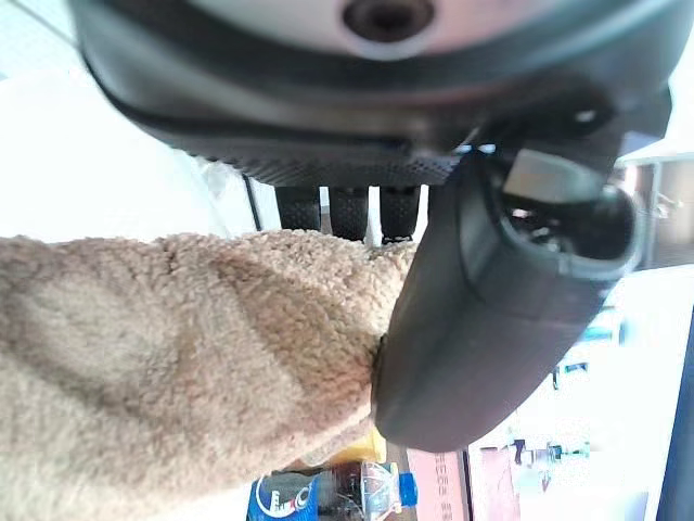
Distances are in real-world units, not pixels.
- The spot at (106, 361) is how far from the spot at (45, 341)?
- ~16 millimeters
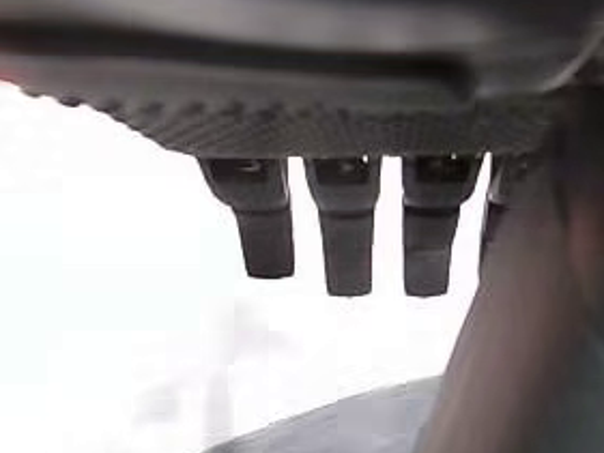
- The spot at (508, 344) is how far from the spot at (473, 99)?
- ~24 millimeters
